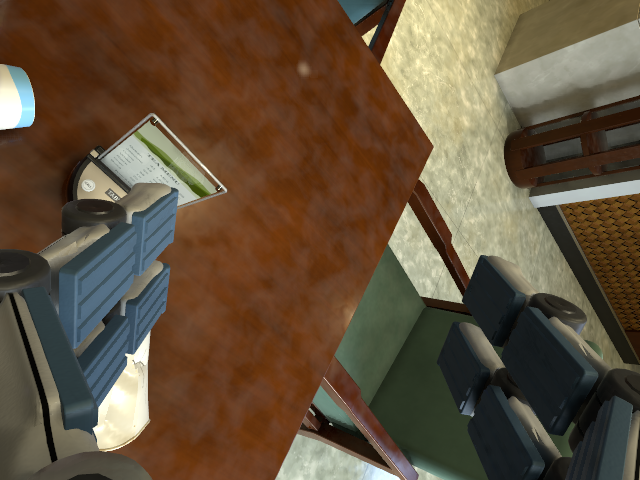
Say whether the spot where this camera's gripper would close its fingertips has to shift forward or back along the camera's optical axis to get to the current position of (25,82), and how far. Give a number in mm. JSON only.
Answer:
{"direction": "forward", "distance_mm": 273}

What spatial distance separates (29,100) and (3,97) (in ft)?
0.073

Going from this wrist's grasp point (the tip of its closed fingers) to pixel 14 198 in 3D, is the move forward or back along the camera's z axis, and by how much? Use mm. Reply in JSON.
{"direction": "forward", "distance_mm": 307}

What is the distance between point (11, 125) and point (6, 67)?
0.177 ft

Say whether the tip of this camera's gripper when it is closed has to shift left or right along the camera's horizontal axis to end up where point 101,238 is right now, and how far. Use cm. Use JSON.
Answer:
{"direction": "left", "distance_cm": 5.0}

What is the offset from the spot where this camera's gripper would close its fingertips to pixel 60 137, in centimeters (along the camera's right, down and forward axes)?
(-29.2, -13.4, 34.0)

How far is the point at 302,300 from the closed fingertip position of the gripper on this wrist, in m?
0.554

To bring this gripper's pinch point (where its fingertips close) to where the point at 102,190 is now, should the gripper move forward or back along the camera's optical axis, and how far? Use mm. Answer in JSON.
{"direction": "forward", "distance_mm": 335}

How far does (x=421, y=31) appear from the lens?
2.374 metres

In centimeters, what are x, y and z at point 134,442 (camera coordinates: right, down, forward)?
(-21.9, 23.9, 51.1)

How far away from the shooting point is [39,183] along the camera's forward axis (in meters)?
0.471

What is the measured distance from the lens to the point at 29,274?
0.079 meters

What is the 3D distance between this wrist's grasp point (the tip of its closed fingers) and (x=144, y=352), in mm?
398

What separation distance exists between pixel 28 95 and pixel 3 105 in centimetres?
2.5

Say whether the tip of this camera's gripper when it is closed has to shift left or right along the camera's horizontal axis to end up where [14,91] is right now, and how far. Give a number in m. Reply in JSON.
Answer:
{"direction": "left", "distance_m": 0.290}

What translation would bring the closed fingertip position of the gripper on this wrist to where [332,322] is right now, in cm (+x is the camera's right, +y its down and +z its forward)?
(2.2, 12.2, 58.6)

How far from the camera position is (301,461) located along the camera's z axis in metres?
1.592

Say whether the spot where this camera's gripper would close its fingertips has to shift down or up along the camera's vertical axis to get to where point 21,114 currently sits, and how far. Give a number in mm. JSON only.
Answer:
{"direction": "up", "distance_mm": 141}

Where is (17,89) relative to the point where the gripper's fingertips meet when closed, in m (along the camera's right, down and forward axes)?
(-0.289, -0.162, 0.266)

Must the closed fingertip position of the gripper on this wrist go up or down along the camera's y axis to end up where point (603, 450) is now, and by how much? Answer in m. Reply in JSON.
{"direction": "down", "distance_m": 0.017}
